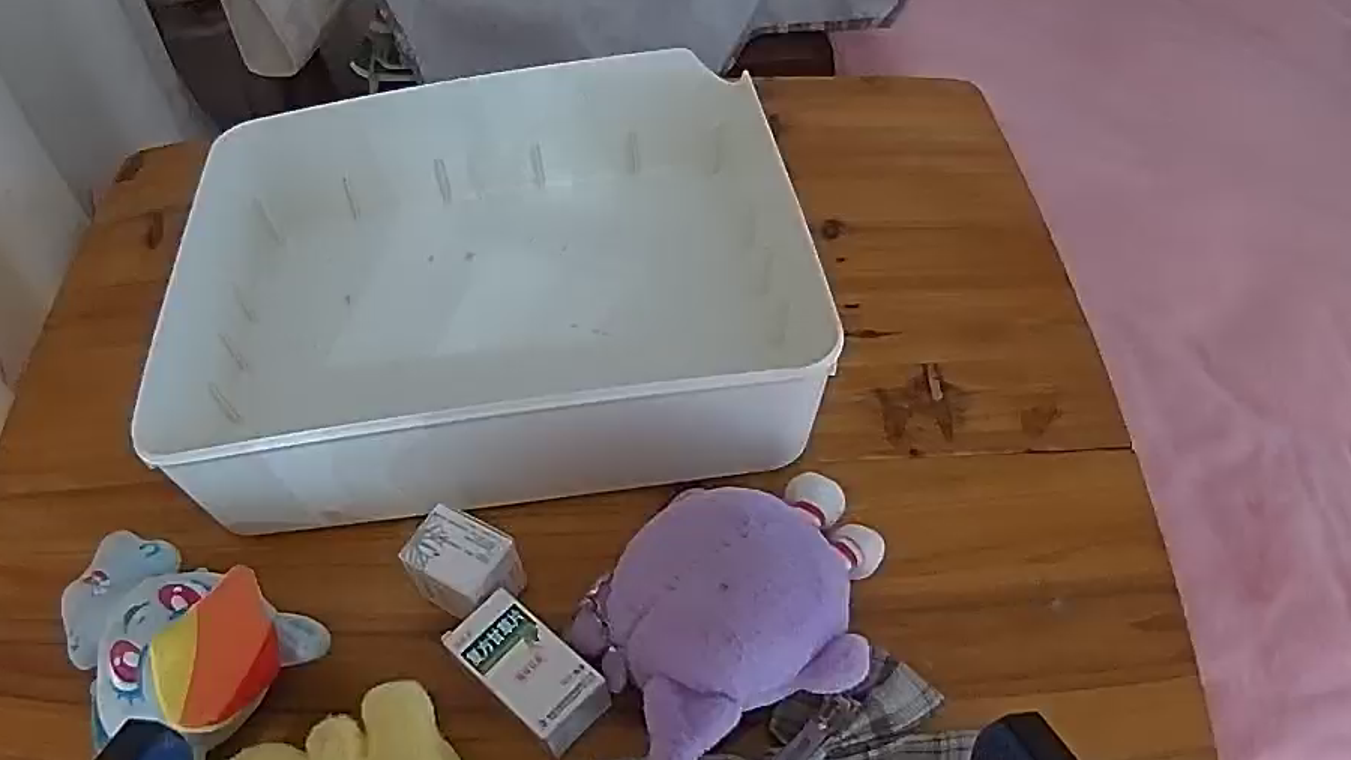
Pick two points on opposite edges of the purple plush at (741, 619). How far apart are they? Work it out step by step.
Real size: about 8.7 cm
Endpoints: (674, 499), (786, 698)
Size in the image = sqrt((786 - 674)^2 + (698 - 499)^2) = 228 px
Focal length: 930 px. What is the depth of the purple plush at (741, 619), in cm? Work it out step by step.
Distance = focal length * real size / size in the image = 930 * 8.7 / 228 = 35.5 cm
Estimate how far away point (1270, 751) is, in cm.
44.1
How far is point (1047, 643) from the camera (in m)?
0.368
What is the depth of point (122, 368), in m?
0.507
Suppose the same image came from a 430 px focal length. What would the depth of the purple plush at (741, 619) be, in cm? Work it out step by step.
Distance = focal length * real size / size in the image = 430 * 8.7 / 228 = 16.4 cm
